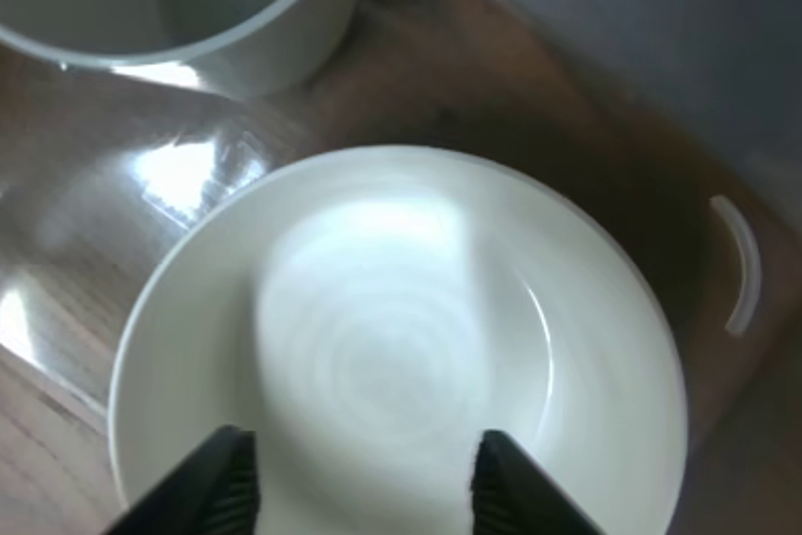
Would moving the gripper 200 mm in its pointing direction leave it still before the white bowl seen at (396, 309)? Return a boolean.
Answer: false
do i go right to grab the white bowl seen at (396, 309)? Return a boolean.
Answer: true
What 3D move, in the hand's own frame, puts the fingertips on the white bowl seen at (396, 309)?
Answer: 11 mm to the right / 25 mm down / 91 mm forward
